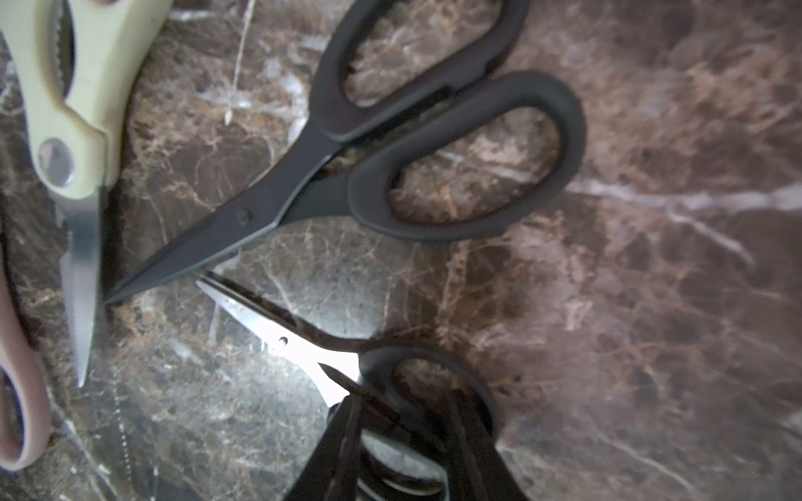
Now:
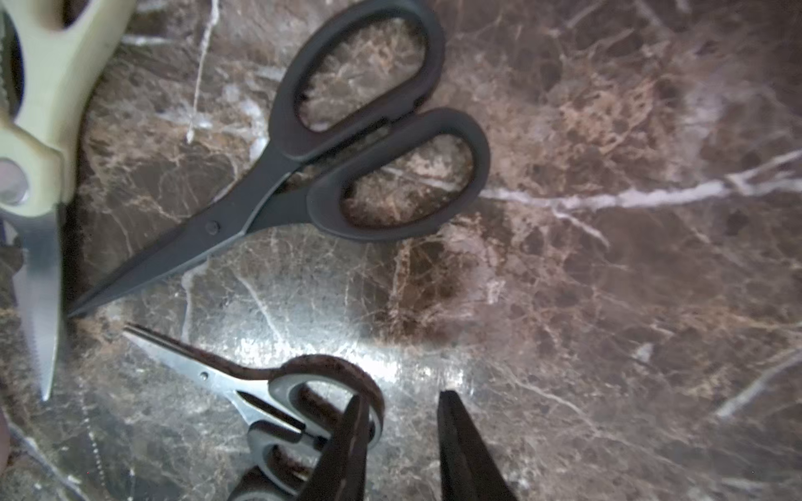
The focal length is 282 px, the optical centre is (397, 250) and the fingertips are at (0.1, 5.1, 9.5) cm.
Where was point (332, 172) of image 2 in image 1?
[378, 154]
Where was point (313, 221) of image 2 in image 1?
[353, 214]
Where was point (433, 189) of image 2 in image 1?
[501, 180]
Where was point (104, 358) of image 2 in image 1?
[136, 350]
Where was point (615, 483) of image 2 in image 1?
out of view
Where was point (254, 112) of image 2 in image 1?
[295, 88]
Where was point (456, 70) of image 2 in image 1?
[540, 28]
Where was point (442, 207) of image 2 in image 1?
[513, 202]
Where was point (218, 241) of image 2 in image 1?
[249, 232]
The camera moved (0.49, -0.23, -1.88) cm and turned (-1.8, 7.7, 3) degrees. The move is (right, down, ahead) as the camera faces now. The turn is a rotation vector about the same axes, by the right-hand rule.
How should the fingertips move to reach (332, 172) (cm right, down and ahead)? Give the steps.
Same point in image 1: (378, 154)
Lens distortion: small
Without the rotation = (378, 154) rotated by (1.8, -7.7, -3) degrees = (333, 144)
Shift in y = 144 − 172 = -28 px
Pixels from centre = 144 − 250 = -106 px
Depth = (focal length × move down − pixels from centre × move ahead) / shift = (282 × (-0.23) − (-106) × (-1.88)) / (-28) = (-64.86 − 199.28) / (-28) = -264.14 / (-28) = 9.4 cm
Right of the camera = (x − centre x) × depth / focal length = (332 − 397) × 9.4 / 282 = -2.2 cm
Down from the camera = (y − centre y) × depth / focal length = (172 − 250) × 9.4 / 282 = -2.6 cm
From the fingertips = (right, down, depth) − fingertips = (-2.2, -2.6, 9.4) − (0.1, 5.1, 9.5) = (-2.3, -7.7, -0.1) cm
Is that point where the fingertips would close? no
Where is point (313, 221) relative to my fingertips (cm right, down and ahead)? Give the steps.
Same point in image 1: (353, 214)
Lens distortion: small
Without the rotation = (353, 214) rotated by (1.8, -7.7, -3) degrees = (311, 207)
Shift in y = 207 − 221 = -14 px
Pixels from centre = 207 − 250 = -43 px
Depth = (focal length × move down − pixels from centre × move ahead) / shift = (282 × (-0.23) − (-43) × (-1.88)) / (-14) = (-64.86 − 80.84) / (-14) = -145.7 / (-14) = 10.4 cm
Right of the camera = (x − centre x) × depth / focal length = (313 − 397) × 10.4 / 282 = -3.1 cm
Down from the camera = (y − centre y) × depth / focal length = (221 − 250) × 10.4 / 282 = -1.1 cm
From the fingertips = (right, down, depth) − fingertips = (-3.1, -1.1, 10.4) − (0.1, 5.1, 9.5) = (-3.2, -6.2, 0.9) cm
Is that point where the fingertips would close? no
